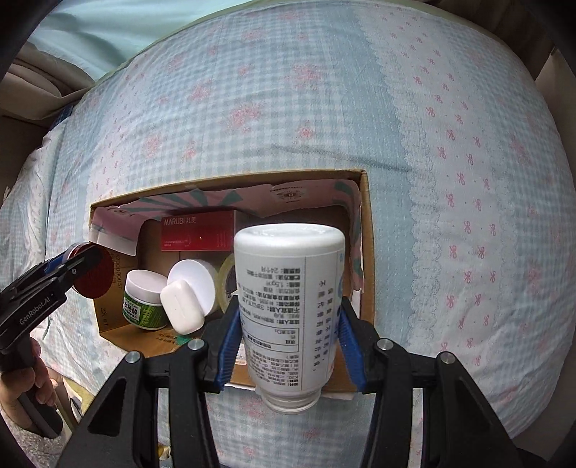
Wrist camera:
What's the length of the vector from the spot at (220, 107) to the spot at (143, 286)? In cm, please. -> 26.3 cm
How far does the spot at (148, 361) lie from the point of view of this shot? In cm, please. -> 6.8 cm
farther from camera: the spot at (143, 286) than the spot at (220, 107)? -> no
What's the length of the vector from the spot at (148, 361) to the spot at (263, 202)? In cm, please. -> 16.0 cm
Please report the distance between the lens and the spot at (262, 132). In cm, please. -> 25.2 cm
Camera-to-spot at (466, 340) range? In cm, please. -> 20.0 cm
Is the spot at (364, 396) nearer than 15 cm to the camera or not? -> no
Estimate the distance from the camera to the spot at (263, 202). In cm, please. -> 19.8 cm
